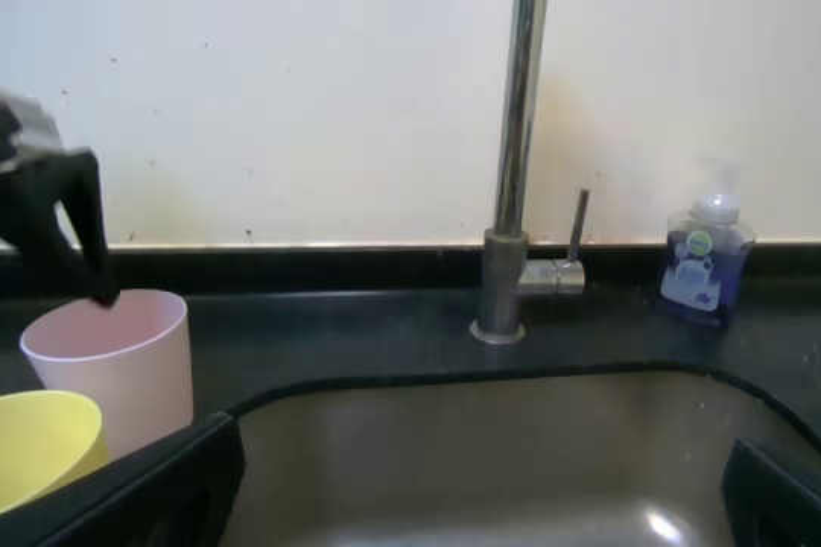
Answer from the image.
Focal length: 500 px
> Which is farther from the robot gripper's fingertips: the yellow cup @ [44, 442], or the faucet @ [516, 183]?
faucet
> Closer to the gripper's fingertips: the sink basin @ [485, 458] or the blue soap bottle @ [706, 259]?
sink basin
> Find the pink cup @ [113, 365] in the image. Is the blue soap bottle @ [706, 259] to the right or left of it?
right
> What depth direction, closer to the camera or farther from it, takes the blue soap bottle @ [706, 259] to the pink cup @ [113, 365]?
closer
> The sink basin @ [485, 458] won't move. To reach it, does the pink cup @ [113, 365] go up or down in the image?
down
